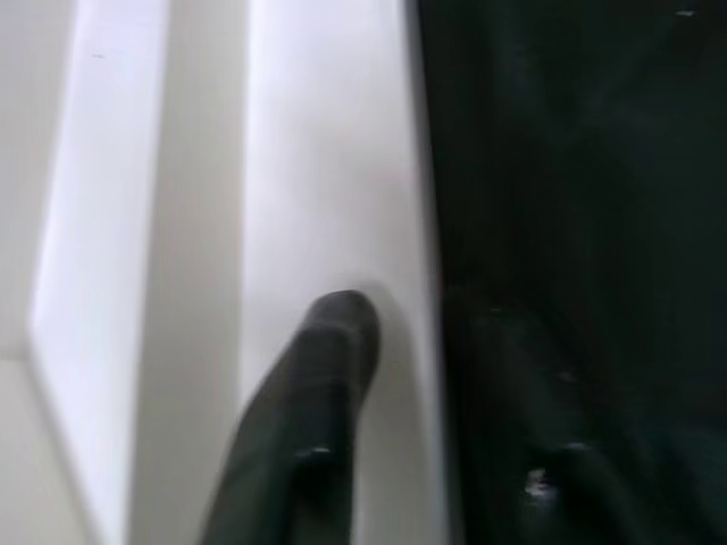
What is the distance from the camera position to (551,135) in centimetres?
10.2

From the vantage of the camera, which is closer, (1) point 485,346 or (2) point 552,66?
(1) point 485,346

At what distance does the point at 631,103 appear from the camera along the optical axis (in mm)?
98

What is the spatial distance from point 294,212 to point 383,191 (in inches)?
1.01

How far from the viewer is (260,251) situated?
4.88 inches

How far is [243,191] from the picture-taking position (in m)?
0.138

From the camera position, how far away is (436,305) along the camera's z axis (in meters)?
0.095

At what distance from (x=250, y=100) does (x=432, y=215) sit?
0.074 metres

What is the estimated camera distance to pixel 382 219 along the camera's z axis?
10.9cm

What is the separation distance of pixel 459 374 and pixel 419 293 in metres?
0.022

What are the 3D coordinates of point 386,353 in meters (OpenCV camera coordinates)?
(0.004, 0.018, 0.096)

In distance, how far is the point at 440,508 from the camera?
8.3 centimetres

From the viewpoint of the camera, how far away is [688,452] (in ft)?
0.238

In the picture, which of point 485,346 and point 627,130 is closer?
point 485,346

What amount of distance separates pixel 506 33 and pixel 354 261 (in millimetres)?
65

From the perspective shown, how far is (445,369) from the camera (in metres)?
0.089

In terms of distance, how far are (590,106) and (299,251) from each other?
0.246 ft

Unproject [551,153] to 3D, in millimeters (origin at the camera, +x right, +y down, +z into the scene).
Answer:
(40, -25, 101)

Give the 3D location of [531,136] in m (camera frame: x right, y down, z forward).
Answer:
(0.037, -0.029, 0.103)

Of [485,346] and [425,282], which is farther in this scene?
[425,282]

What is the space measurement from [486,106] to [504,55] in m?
0.014
